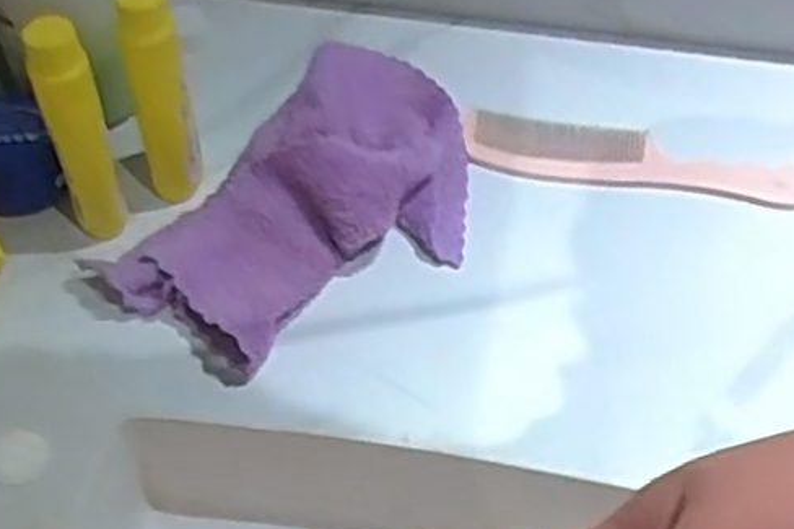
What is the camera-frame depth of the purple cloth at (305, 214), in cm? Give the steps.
Opposite edges: (193, 348), (450, 98)
Real size across the view ≈ 20.3 cm
Size in pixels = √((450 − 193)² + (348 − 98)²) = 359 px
Focal length ≈ 1080 px
Distance = focal length × real size ÷ size in pixels = 1080 × 20.3 ÷ 359 = 61.1 cm
